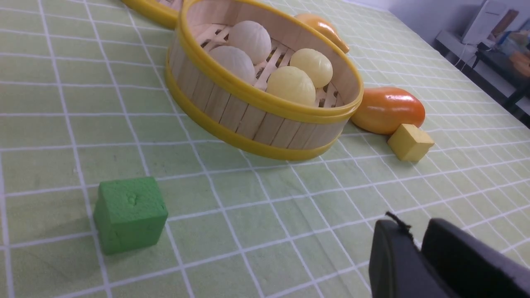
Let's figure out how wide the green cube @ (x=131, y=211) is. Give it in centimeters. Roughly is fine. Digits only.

5

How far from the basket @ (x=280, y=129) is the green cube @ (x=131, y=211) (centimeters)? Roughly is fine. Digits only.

16

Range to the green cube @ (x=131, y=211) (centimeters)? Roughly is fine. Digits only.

23

